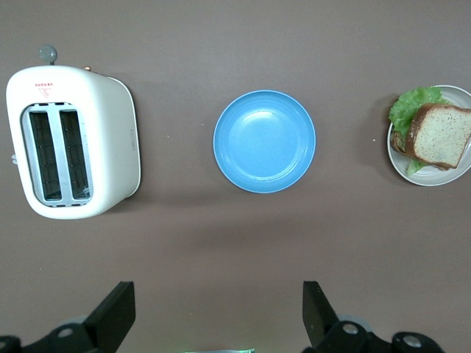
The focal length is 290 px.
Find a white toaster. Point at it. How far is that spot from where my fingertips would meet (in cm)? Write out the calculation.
Where the fingertips would meet: at (219, 287), depth ≈ 16.4 cm
White toaster: at (72, 115), depth ≈ 41.3 cm
Forward = object depth − fingertip depth = 41.3 − 16.4 = 24.9 cm
Right of the fingertips ≈ -23.1 cm
Down from the fingertips ≈ -15.5 cm
Total distance = √(forward² + right² + down²) = √(24.9² + (-23.1)² + (-15.5)²) = 37.3 cm
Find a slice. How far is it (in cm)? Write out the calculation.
Pixel: (437, 139)
Edge pixels: (429, 164), (448, 105)
Apparent size = √((448 − 429)² + (164 − 105)²) = 62 px
Actual size ≈ 10.9 cm
Depth = focal length × actual size ÷ apparent size = 290 × 10.9 ÷ 62 = 51.0 cm
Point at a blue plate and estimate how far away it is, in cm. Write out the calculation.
Pixel: (263, 143)
Edge pixels: (264, 90), (264, 193)
Apparent size = 193 − 90 = 103 px
Actual size ≈ 19.9 cm
Depth = focal length × actual size ÷ apparent size = 290 × 19.9 ÷ 103 = 56.0 cm
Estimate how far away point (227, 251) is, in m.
0.619
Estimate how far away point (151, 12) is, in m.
0.521
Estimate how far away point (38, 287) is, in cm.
62.2
